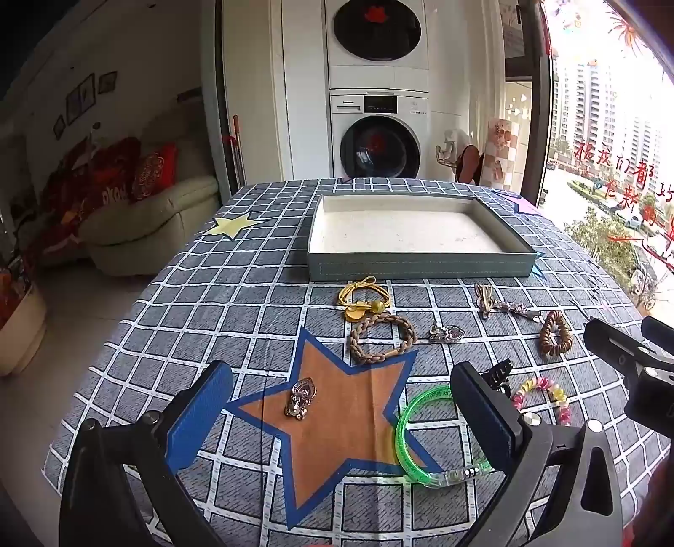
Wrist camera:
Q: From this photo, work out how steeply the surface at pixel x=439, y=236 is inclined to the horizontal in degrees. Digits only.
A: 1
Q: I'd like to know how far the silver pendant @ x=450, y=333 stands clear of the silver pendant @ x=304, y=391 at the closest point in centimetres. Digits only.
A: 10.8
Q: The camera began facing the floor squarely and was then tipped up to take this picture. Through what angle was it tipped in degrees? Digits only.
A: 55
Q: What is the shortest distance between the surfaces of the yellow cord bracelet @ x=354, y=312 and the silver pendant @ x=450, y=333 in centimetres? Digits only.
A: 4.7
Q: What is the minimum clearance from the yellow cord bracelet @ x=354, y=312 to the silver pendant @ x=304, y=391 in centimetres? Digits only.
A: 7.2
